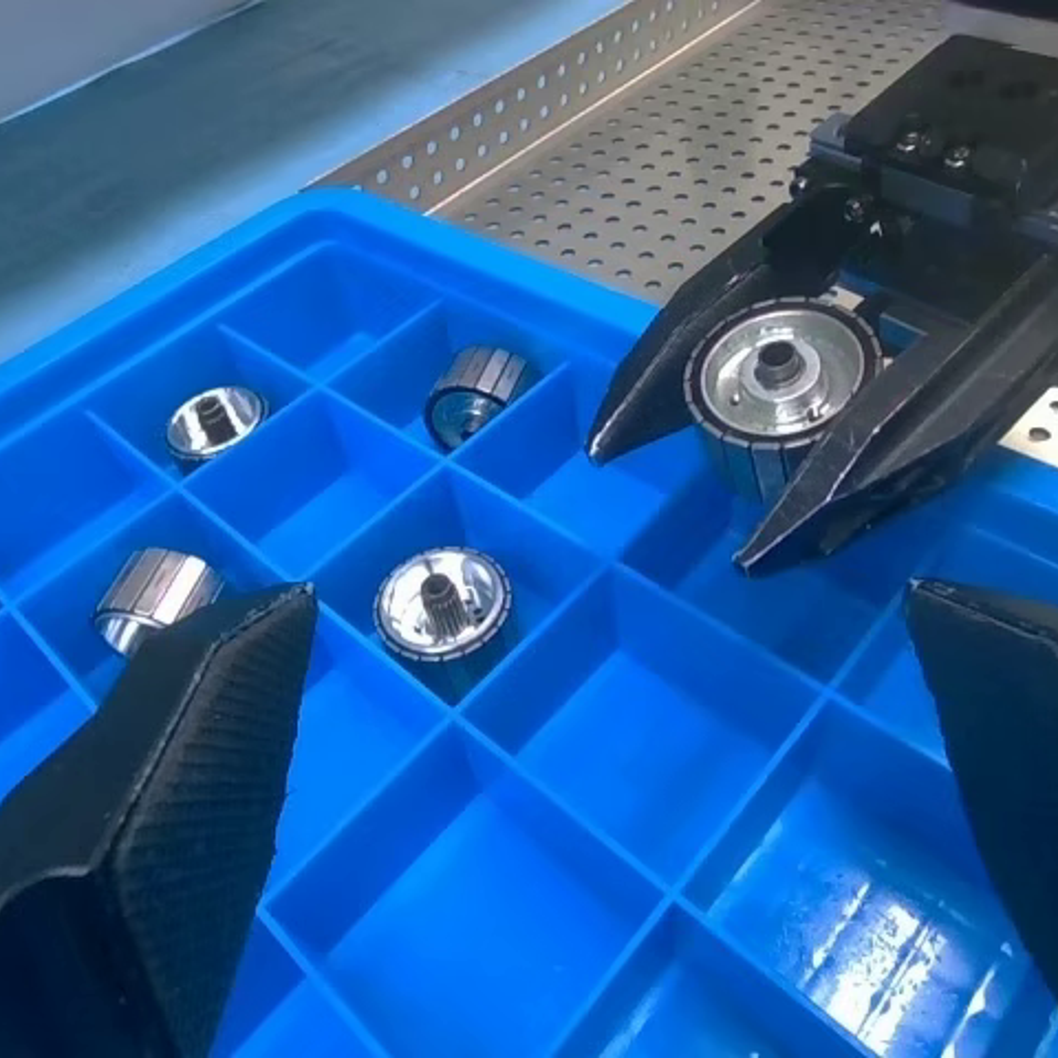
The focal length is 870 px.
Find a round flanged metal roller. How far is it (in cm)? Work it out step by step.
Position in the image: (790, 362)
Opposite edges: (712, 453), (830, 304)
Apparent span = sqrt((830 - 712)^2 + (453 - 304)^2) = 190 px
Real span: about 3.6 cm
Distance from the camera = focal length * real span / apparent span = 870 * 3.6 / 190 = 16.5 cm
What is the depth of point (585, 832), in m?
0.168
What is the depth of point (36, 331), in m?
0.382
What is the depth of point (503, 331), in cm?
26.1
